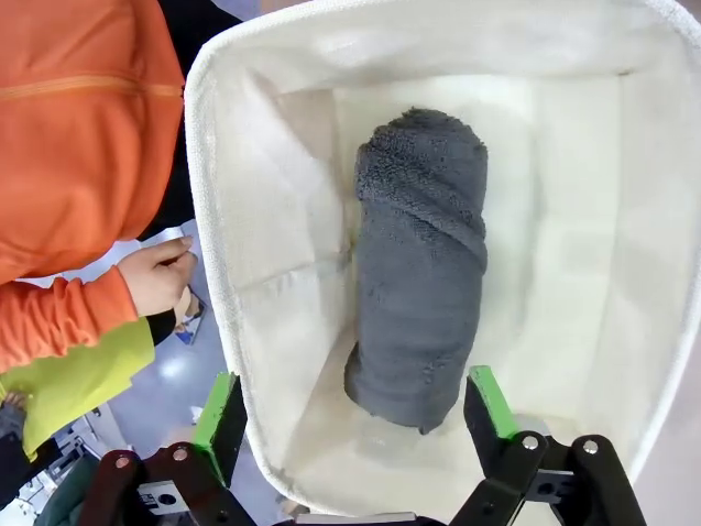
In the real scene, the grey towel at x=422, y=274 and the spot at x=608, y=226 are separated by 13.3 centimeters, point to point.
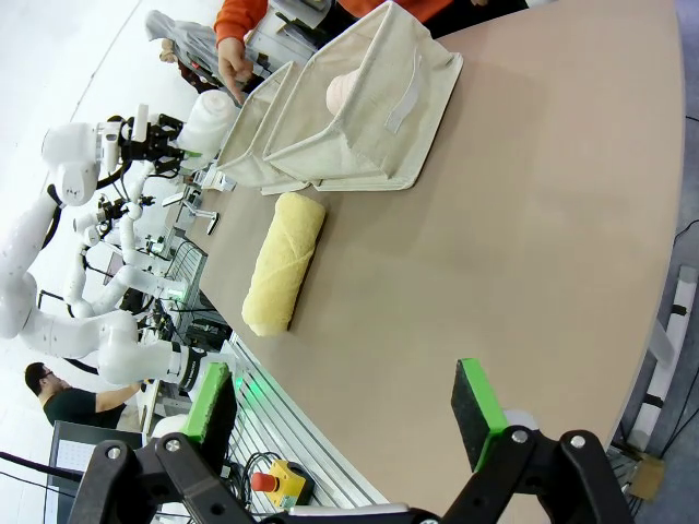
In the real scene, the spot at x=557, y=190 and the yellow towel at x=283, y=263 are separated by 40.0 centimeters, point to point.
